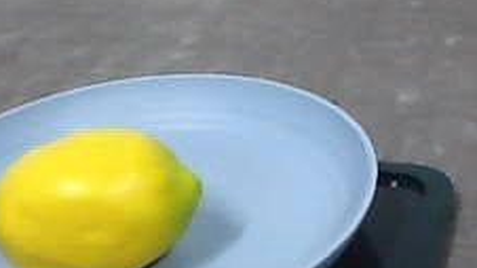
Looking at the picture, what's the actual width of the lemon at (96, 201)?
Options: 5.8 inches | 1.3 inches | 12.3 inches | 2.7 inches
2.7 inches
